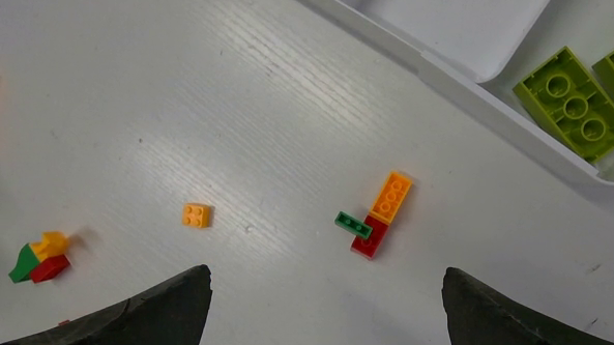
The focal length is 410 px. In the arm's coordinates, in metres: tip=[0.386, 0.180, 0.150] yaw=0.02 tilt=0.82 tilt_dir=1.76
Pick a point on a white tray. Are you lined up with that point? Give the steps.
White tray: at (457, 31)
Spot straight below the gripper: (365, 242)
Gap right in the image ≈ 0.057 m
Gap up in the image ≈ 0.135 m
Image right, in the arm's axes = (cos(yaw), sin(yaw)) = (cos(0.02), sin(0.02)) = (1.000, 0.020)
Image up, in the arm's axes = (-sin(yaw), cos(yaw)) = (-0.020, 1.000)
Move = gap right × image right + gap up × image up = 0.057 × (1.000, 0.020) + 0.135 × (-0.020, 1.000) = (0.054, 0.136) m
New position = tip + move = (0.386, 0.180) + (0.054, 0.136) = (0.440, 0.316) m
Distance to move = √(0.054² + 0.136²) = 0.146 m
Lined up (within 0.02 m)? 0.146 ≥ 0.02, so no
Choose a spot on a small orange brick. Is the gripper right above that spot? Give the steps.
Small orange brick: at (197, 212)
Spot straight below the gripper: (365, 242)
Gap right in the image ≈ -0.124 m
Gap up in the image ≈ 0.017 m
Image right, in the arm's axes = (cos(yaw), sin(yaw)) = (cos(0.02), sin(0.02)) = (1.000, 0.020)
Image up, in the arm's axes = (-sin(yaw), cos(yaw)) = (-0.020, 1.000)
Move = gap right × image right + gap up × image up = -0.124 × (1.000, 0.020) + 0.017 × (-0.020, 1.000) = (-0.124, 0.015) m
New position = tip + move = (0.386, 0.180) + (-0.124, 0.015) = (0.262, 0.195) m
Distance to move = √((-0.124)² + 0.015²) = 0.125 m
Lined up (within 0.02 m)? 0.125 ≥ 0.02, so no
